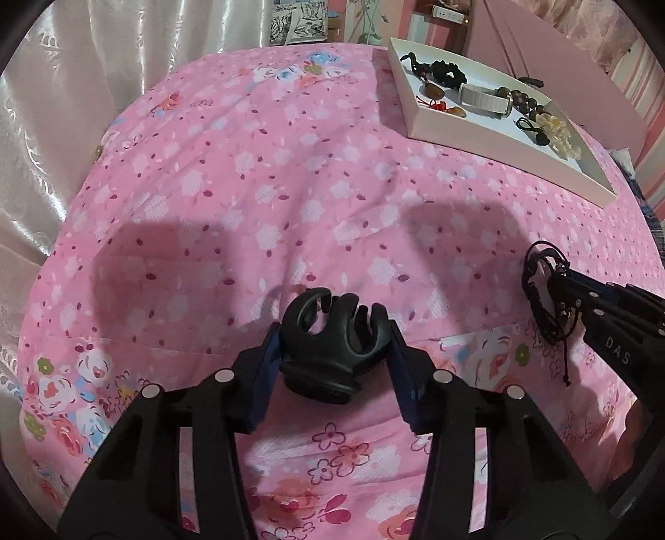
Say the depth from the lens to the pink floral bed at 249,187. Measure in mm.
163 millimeters

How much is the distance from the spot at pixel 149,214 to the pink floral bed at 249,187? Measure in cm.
7.0 centimeters

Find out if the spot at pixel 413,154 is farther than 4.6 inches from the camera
yes

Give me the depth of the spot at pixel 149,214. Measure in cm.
12.2 centimeters

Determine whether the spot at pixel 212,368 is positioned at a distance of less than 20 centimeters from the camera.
yes

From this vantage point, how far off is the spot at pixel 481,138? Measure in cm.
18.0 centimeters

